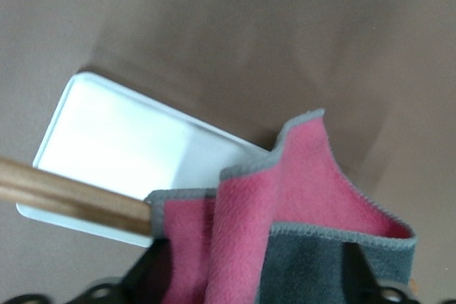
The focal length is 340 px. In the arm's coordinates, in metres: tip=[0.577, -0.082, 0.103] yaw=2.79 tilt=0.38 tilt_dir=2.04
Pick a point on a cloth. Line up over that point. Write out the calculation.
Cloth: at (293, 211)
Going straight down, the gripper lands at: (256, 264)
Error right in the image ≈ 0.026 m
Error up in the image ≈ 0.011 m
Image right, in the arm's axes = (cos(yaw), sin(yaw)) = (cos(2.79), sin(2.79)) = (-0.939, 0.344)
Image up, in the arm's axes = (-sin(yaw), cos(yaw)) = (-0.344, -0.939)
Move = error right * image right + error up * image up = 0.026 * (-0.939, 0.344) + 0.011 * (-0.344, -0.939) = (-0.028, -0.001) m
Target = tip + move = (0.577, -0.082) + (-0.028, -0.001) = (0.549, -0.083) m
Length of the move = sqrt((-0.028)^2 + (-0.001)^2) = 0.028 m
Already lined up (within 0.02 m)? 0.028 >= 0.02, so no
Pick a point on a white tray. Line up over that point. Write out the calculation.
White tray: at (126, 132)
Going straight down, the gripper lands at: (256, 264)
Error right in the image ≈ -0.063 m
Error up in the image ≈ 0.043 m
Image right, in the arm's axes = (cos(yaw), sin(yaw)) = (cos(2.79), sin(2.79)) = (-0.939, 0.344)
Image up, in the arm's axes = (-sin(yaw), cos(yaw)) = (-0.344, -0.939)
Move = error right * image right + error up * image up = -0.063 * (-0.939, 0.344) + 0.043 * (-0.344, -0.939) = (0.044, -0.062) m
Target = tip + move = (0.577, -0.082) + (0.044, -0.062) = (0.621, -0.144) m
Length of the move = sqrt(0.044^2 + (-0.062)^2) = 0.076 m
Already lined up (within 0.02 m)? 0.076 >= 0.02, so no
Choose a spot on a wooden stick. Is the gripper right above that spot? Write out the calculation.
Wooden stick: at (65, 194)
Going straight down, the gripper lands at: (256, 264)
Error right in the image ≈ -0.074 m
Error up in the image ≈ 0.050 m
Image right, in the arm's axes = (cos(yaw), sin(yaw)) = (cos(2.79), sin(2.79)) = (-0.939, 0.344)
Image up, in the arm's axes = (-sin(yaw), cos(yaw)) = (-0.344, -0.939)
Move = error right * image right + error up * image up = -0.074 * (-0.939, 0.344) + 0.050 * (-0.344, -0.939) = (0.052, -0.072) m
Target = tip + move = (0.577, -0.082) + (0.052, -0.072) = (0.629, -0.154) m
Length of the move = sqrt(0.052^2 + (-0.072)^2) = 0.089 m
Lined up (within 0.02 m)? 0.089 >= 0.02, so no
